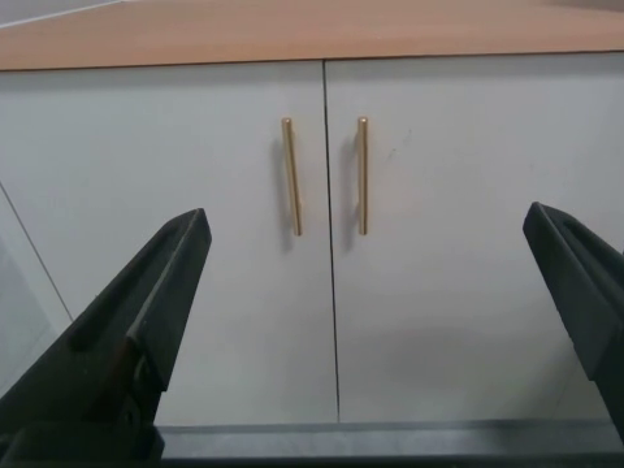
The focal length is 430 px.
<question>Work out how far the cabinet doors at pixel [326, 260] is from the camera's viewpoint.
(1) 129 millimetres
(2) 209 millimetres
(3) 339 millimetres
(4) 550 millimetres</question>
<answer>(4)</answer>
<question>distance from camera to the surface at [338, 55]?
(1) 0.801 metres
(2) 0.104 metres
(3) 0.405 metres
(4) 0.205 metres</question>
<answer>(3)</answer>
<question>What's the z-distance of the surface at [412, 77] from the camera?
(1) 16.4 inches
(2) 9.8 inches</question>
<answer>(1)</answer>
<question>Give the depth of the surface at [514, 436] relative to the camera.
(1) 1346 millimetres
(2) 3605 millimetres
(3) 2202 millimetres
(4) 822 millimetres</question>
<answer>(4)</answer>
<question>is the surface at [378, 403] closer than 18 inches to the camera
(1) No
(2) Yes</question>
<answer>(1)</answer>
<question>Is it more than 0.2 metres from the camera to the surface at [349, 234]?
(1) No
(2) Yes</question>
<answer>(2)</answer>
